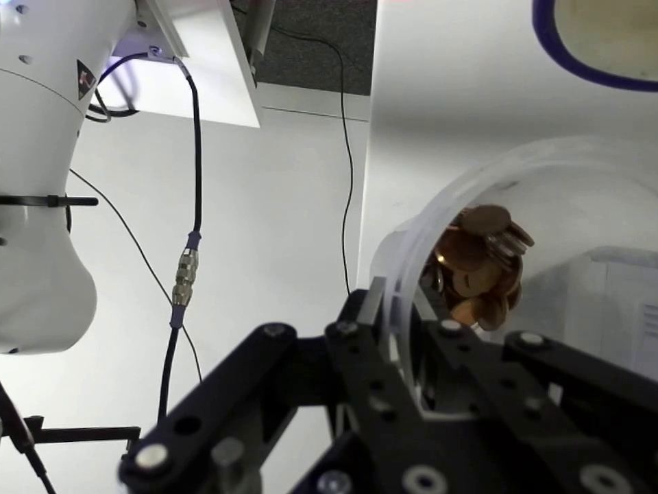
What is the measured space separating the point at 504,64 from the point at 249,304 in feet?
5.503

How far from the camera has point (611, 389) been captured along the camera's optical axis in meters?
0.105

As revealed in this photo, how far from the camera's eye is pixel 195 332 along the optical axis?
184.1 cm

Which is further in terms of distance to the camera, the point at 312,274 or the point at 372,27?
the point at 312,274

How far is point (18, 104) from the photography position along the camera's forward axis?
40.7 centimetres

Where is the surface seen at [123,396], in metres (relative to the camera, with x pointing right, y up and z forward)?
(-0.798, -0.578, 1.768)

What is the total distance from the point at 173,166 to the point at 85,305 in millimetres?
1639

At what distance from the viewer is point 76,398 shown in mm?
1753

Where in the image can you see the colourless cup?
(591,219)

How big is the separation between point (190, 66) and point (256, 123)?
156 mm

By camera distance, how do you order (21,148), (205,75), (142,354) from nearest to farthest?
(21,148) → (205,75) → (142,354)

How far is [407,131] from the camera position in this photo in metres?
0.398

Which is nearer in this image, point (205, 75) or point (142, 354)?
point (205, 75)

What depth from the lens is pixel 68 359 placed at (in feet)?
5.841

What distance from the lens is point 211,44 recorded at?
1.891 feet

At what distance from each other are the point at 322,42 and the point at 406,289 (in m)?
1.802

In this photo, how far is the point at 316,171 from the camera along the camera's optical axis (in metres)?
2.034

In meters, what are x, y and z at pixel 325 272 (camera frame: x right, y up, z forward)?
(-0.018, -0.105, 1.931)
